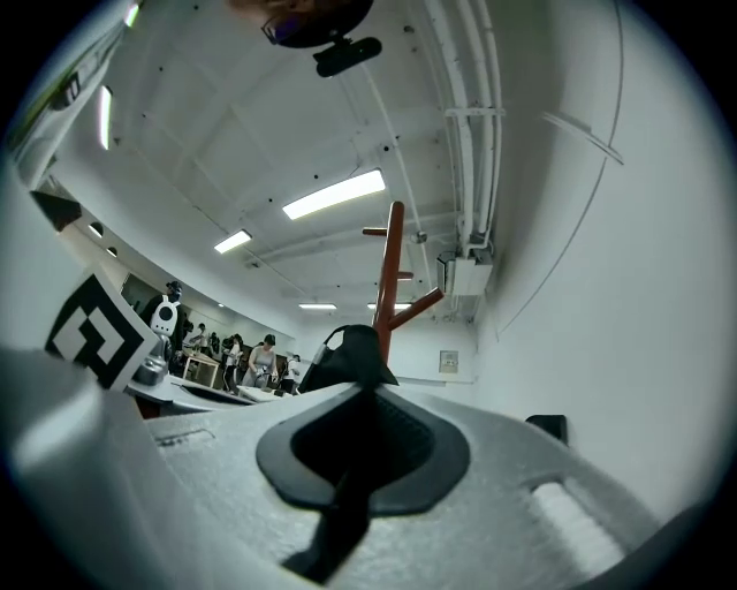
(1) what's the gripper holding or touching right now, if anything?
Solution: nothing that i can clearly see
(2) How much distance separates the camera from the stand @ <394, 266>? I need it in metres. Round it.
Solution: The distance between the camera and the stand @ <394, 266> comes out to 0.3 m.
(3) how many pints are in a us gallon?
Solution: 8 pints
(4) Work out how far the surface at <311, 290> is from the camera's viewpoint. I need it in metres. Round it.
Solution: Relative to the camera, the surface at <311, 290> sits at a depth of 5.2 m.
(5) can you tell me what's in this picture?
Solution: it's a fisheye view of a big white room with ceiling lights and pipes, a reddish-brown post with pegs and something black in front of it, a black and white marker on the left, and several people in the background.
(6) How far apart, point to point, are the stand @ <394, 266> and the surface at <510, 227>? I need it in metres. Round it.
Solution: The Euclidean distance from the stand @ <394, 266> to the surface at <510, 227> measures 2.4 m.
